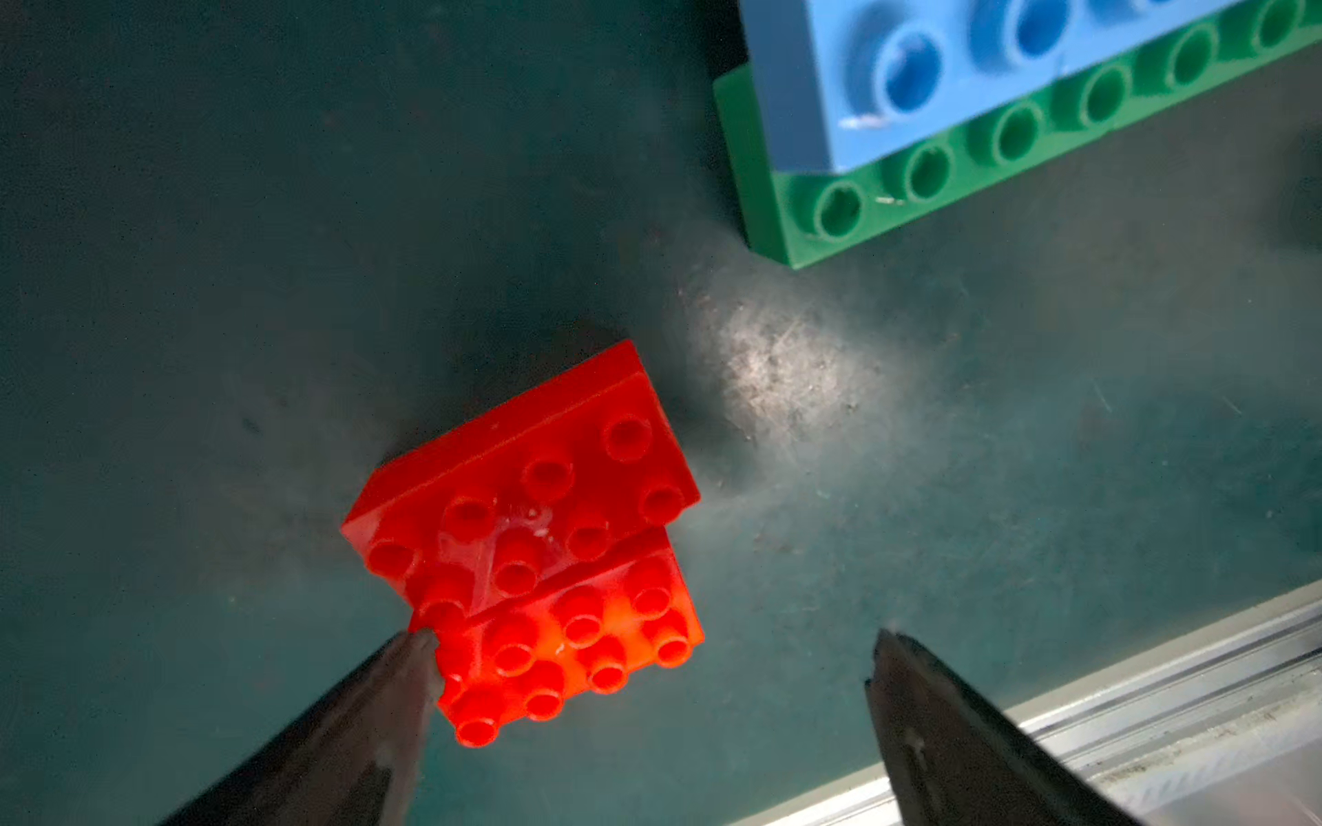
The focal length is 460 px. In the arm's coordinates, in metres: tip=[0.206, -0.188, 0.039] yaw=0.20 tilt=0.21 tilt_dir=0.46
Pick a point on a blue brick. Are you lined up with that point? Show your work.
Blue brick: at (869, 73)
Spot straight below the gripper: (647, 623)
Gap right in the image ~ 0.021 m
Gap up in the image ~ 0.096 m
Image right, in the arm's axes = (cos(yaw), sin(yaw)) = (cos(0.20), sin(0.20)) = (0.980, 0.199)
Image up, in the arm's axes = (-sin(yaw), cos(yaw)) = (-0.199, 0.980)
Move = gap right * image right + gap up * image up = 0.021 * (0.980, 0.199) + 0.096 * (-0.199, 0.980) = (0.001, 0.098) m
Goal = tip + move = (0.206, -0.188) + (0.001, 0.098) = (0.207, -0.090) m
Distance to move = sqrt(0.001**2 + 0.098**2) = 0.098 m
Lined up (within 0.02 m)? 0.098 >= 0.02, so no
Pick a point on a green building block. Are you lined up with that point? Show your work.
Green building block: at (810, 216)
Spot straight below the gripper: (647, 623)
Gap right in the image ~ 0.026 m
Gap up in the image ~ 0.080 m
Image right, in the arm's axes = (cos(yaw), sin(yaw)) = (cos(0.20), sin(0.20)) = (0.980, 0.199)
Image up, in the arm's axes = (-sin(yaw), cos(yaw)) = (-0.199, 0.980)
Move = gap right * image right + gap up * image up = 0.026 * (0.980, 0.199) + 0.080 * (-0.199, 0.980) = (0.010, 0.084) m
Goal = tip + move = (0.206, -0.188) + (0.010, 0.084) = (0.216, -0.104) m
Distance to move = sqrt(0.010**2 + 0.084**2) = 0.085 m
Lined up (within 0.02 m)? 0.085 >= 0.02, so no
